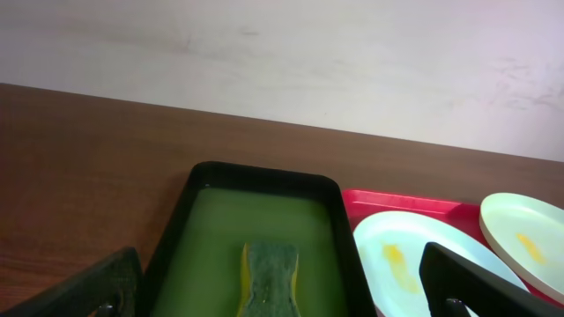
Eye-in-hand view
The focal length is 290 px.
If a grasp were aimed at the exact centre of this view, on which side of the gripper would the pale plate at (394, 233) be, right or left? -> right
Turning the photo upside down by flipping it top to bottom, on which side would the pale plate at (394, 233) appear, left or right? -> right
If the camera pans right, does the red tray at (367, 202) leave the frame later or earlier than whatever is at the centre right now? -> later
